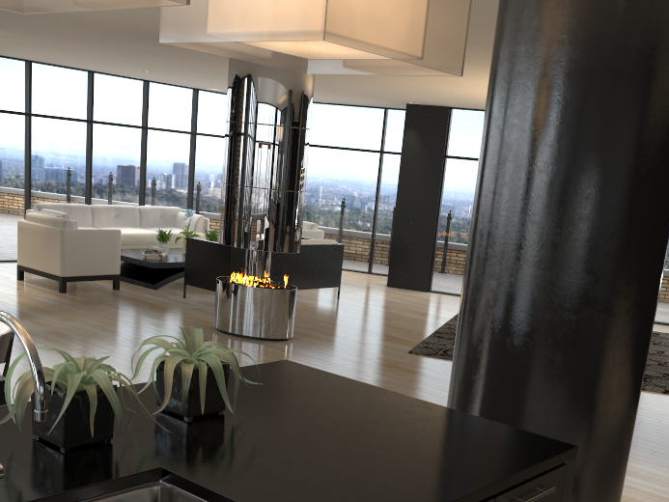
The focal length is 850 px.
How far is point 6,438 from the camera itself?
6.74 ft

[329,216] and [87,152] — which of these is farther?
[329,216]

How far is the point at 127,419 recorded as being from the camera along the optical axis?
7.51ft

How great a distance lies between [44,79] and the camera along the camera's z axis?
488 inches

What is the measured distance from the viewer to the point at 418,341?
30.3 ft

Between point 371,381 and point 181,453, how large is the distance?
5.27 meters

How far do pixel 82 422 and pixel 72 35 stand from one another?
7308mm

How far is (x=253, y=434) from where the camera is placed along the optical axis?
225 centimetres

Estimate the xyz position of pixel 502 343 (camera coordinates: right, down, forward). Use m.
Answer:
(0.72, 0.39, 3.64)

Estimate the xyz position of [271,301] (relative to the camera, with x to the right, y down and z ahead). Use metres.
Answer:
(-0.62, 0.50, 8.45)

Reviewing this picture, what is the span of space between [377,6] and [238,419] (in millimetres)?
1144

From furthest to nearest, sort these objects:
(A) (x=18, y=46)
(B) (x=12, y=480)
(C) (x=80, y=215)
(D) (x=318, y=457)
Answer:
(C) (x=80, y=215) > (A) (x=18, y=46) > (D) (x=318, y=457) > (B) (x=12, y=480)

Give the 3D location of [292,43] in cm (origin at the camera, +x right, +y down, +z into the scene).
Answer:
(-10, -51, 221)

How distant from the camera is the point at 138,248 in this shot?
1222 cm

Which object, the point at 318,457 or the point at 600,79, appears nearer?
the point at 318,457

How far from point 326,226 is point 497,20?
36.9 ft

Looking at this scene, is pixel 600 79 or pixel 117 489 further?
pixel 600 79

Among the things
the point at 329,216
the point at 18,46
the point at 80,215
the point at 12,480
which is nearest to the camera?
the point at 12,480

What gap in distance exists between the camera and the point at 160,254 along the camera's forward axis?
443 inches

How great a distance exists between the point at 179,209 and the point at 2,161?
9.51 feet

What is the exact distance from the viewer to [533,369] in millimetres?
3611

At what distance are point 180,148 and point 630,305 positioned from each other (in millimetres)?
11505

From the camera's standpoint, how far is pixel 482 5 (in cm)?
507
